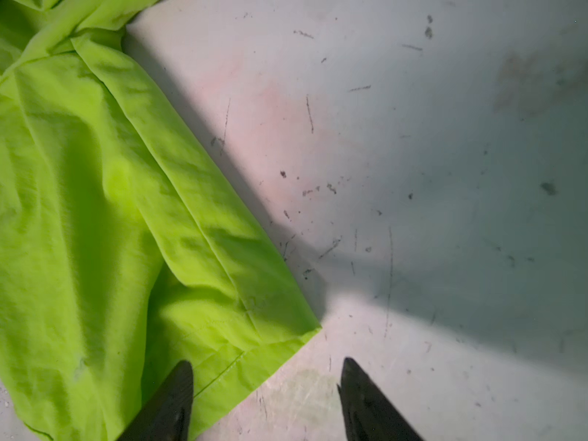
Tell me the gap between the fingertips and the lime cloth near <90, 256>. Use a full sentence. -> The distance from the fingertips to the lime cloth near <90, 256> is 12.1 centimetres.
